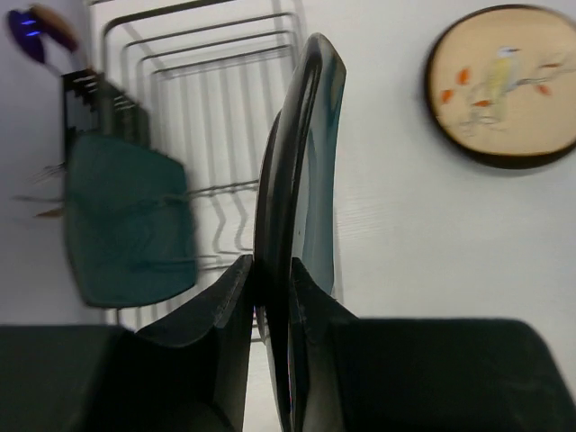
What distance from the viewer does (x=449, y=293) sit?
44.7 centimetres

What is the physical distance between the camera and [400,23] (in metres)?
0.502

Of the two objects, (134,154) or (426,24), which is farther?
(426,24)

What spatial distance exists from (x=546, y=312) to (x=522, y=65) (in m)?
0.317

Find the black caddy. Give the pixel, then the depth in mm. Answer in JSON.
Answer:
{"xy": [90, 101], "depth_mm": 425}

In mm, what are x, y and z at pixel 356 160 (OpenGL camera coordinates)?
(100, 84, -485)

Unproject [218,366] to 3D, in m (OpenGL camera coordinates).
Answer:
(-0.013, -0.028, -0.068)

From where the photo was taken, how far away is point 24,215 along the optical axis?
1.403 ft

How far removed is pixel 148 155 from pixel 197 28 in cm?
26.3

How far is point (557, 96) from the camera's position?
17.26 inches

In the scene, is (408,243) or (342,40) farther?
(342,40)

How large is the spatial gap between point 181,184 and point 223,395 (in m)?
0.429

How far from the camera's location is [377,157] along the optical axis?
48.2 cm

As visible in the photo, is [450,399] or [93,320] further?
[93,320]

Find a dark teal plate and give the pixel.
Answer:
(308, 153)

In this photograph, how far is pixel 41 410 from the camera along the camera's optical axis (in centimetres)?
2.9

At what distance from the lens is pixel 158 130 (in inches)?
20.77

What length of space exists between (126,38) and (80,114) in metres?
0.217

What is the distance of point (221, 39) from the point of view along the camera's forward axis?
538 millimetres
